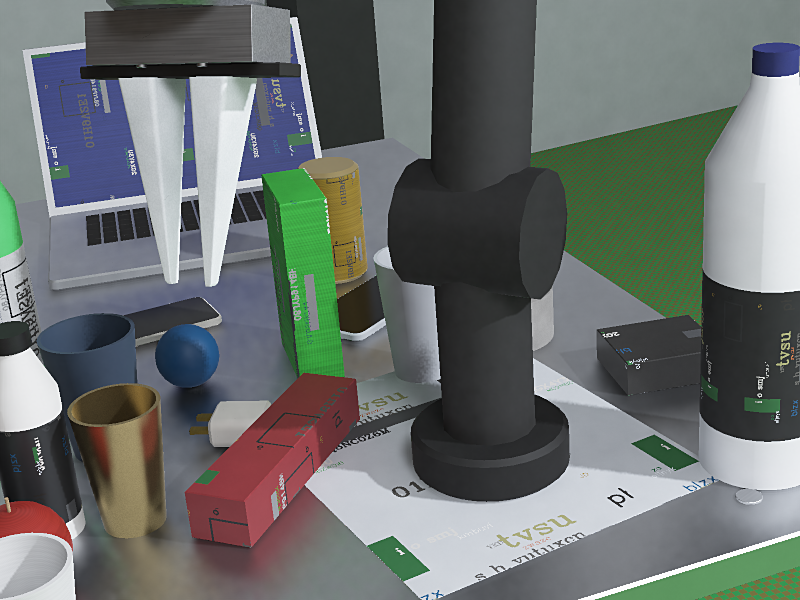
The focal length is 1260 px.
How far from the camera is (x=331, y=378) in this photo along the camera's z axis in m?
1.041

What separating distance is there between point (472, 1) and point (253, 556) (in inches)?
16.06

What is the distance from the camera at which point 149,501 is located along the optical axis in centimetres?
90.9

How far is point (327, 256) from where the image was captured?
3.551ft

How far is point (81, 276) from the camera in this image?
137.8 centimetres

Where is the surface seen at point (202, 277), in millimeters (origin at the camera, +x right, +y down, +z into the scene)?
(-216, -25, 1381)

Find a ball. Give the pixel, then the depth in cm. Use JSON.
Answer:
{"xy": [187, 355], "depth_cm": 110.2}

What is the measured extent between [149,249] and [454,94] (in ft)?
2.222

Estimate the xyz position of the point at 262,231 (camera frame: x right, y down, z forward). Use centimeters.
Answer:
(-16.0, -8.0, 146.8)

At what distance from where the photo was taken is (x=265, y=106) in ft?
5.389

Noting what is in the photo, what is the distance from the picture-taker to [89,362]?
0.973 m

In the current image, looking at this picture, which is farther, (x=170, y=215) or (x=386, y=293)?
(x=386, y=293)

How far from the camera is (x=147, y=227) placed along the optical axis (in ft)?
4.950

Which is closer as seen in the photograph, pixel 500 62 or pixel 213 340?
pixel 500 62

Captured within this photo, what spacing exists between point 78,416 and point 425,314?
1.025 feet

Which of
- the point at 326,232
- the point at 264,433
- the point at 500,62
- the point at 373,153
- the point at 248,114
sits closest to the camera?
the point at 248,114

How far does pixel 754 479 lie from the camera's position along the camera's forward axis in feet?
2.984

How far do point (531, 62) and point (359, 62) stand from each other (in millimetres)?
2623
